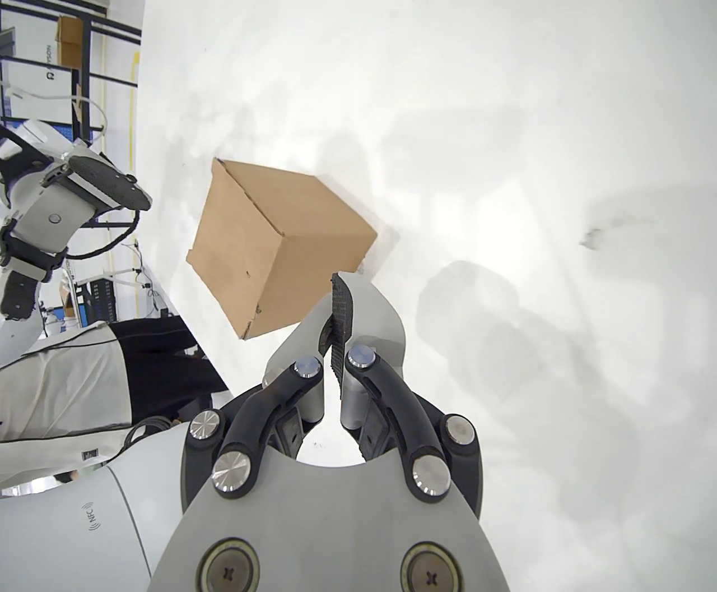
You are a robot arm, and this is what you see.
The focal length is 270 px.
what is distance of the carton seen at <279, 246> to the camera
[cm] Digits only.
13.4

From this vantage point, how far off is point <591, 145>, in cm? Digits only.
10.5

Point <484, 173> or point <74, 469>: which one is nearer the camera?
point <484, 173>

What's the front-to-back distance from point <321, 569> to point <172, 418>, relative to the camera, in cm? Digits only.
82.3

